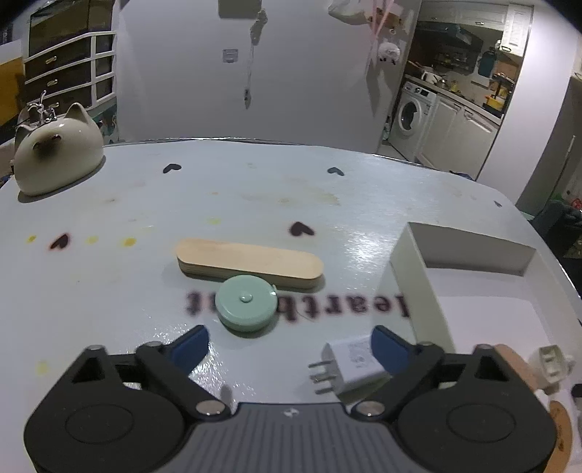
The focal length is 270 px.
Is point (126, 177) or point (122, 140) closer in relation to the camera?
point (126, 177)

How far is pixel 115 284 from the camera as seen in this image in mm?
213

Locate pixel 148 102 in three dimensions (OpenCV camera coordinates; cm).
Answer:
(-56.4, -64.9, 82.9)

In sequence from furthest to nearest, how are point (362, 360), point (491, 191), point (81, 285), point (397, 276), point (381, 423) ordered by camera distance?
point (491, 191) > point (397, 276) > point (81, 285) > point (362, 360) > point (381, 423)

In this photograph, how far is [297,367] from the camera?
0.19m

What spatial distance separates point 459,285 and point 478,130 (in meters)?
2.03

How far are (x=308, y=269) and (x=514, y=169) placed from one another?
184.7 cm

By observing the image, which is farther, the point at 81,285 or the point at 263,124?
the point at 263,124

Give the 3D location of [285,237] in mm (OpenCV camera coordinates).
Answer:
(-5, -29, 288)

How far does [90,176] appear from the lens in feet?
1.08

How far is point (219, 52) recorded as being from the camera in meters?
0.74

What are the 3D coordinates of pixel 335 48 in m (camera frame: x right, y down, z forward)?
(0.167, -0.797, 0.754)

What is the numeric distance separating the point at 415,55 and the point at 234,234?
3.44 meters

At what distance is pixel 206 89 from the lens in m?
0.84

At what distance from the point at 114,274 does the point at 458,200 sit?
1.821ft

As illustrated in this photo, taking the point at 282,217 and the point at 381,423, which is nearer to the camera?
the point at 381,423

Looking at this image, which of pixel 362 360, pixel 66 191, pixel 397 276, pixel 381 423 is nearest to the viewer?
pixel 381 423

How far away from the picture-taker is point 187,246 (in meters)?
0.24

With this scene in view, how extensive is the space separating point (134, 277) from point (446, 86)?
9.835 feet

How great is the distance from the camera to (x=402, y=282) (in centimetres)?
25.7

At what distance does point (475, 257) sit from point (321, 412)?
0.33 m

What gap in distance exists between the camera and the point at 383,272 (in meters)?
0.28

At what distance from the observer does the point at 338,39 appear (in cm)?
72.3
